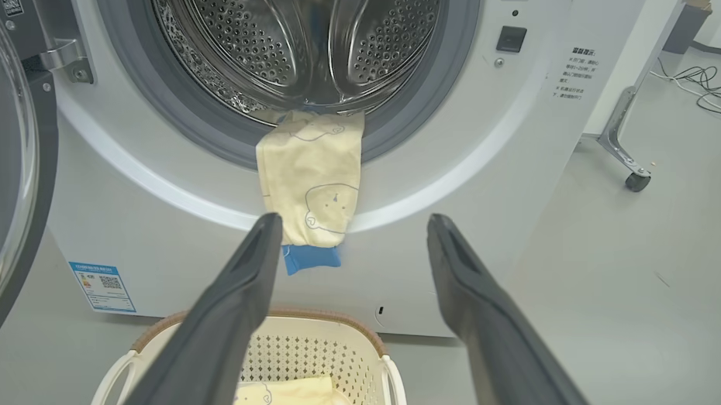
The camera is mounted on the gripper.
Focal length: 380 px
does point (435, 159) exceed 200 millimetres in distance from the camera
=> yep
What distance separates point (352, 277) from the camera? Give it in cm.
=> 51.6
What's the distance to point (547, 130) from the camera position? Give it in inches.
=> 14.8
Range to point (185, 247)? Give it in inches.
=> 18.7
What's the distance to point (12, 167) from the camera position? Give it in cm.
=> 22.9
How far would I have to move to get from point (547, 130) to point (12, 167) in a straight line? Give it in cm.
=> 43.9
